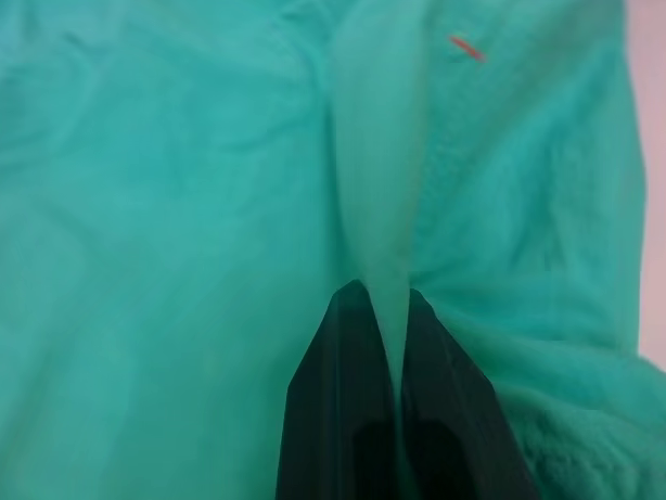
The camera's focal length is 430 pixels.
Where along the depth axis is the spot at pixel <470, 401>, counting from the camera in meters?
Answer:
Somewhere near 0.062 m.
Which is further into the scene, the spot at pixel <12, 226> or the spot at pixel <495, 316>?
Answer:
the spot at pixel <12, 226>
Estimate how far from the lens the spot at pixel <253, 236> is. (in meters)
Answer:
Estimated at 0.117 m.
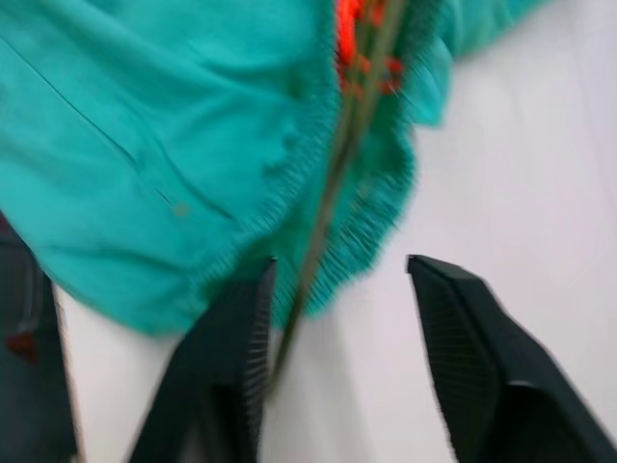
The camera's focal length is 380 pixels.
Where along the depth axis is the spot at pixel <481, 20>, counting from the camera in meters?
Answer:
Somewhere near 0.242 m.
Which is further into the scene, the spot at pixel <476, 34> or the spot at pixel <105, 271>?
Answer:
the spot at pixel <476, 34>
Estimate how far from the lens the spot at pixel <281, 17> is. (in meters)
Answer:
Estimated at 0.161 m.
